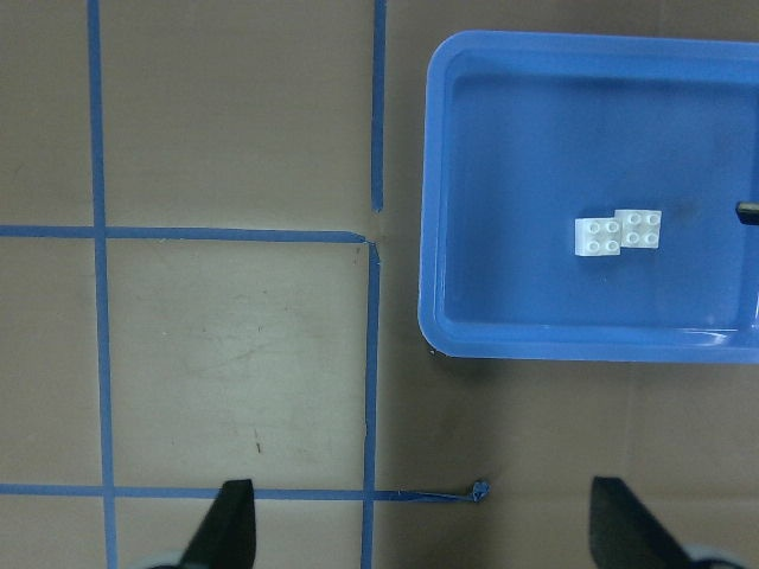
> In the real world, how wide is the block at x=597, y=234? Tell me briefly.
The span of the block at x=597, y=234 from edge to edge is 0.037 m.
